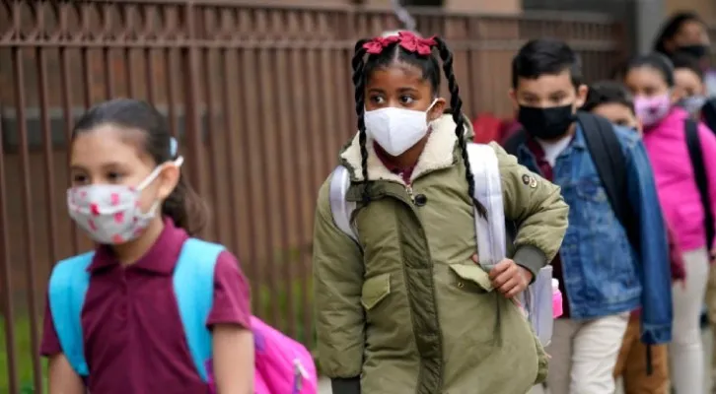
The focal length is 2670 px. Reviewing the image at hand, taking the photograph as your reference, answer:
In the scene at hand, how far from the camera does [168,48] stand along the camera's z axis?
13.1 meters

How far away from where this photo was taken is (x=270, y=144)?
1552 centimetres

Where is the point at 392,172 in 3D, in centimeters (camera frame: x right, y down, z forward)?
(10, -7, 805)

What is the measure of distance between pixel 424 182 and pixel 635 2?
1643cm

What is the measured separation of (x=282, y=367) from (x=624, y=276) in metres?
3.95

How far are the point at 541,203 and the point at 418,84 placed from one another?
1.82 ft

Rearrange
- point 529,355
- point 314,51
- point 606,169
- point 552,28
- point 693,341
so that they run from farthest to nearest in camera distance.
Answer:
point 552,28
point 314,51
point 693,341
point 606,169
point 529,355

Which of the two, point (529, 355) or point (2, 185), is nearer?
point (529, 355)

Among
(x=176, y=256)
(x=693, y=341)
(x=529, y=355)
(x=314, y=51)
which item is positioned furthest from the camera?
(x=314, y=51)

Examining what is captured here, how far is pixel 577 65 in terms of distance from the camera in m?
10.6

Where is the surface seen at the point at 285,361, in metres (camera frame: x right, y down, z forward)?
(-0.18, 0.42, 6.79)

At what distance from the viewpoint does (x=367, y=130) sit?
26.4 ft

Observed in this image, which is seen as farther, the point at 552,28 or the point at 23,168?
the point at 552,28

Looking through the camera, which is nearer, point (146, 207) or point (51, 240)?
point (146, 207)

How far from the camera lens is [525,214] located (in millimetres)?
8164

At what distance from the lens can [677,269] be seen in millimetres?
11336

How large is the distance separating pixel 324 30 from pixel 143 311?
31.0ft

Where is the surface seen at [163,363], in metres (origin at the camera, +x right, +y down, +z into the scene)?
(-0.46, 0.39, 6.27)

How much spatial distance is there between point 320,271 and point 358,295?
0.14 m

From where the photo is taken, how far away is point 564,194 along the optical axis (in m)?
10.4

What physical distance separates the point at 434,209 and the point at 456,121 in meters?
0.36

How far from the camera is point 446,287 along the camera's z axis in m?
7.82

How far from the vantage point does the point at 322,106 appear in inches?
617
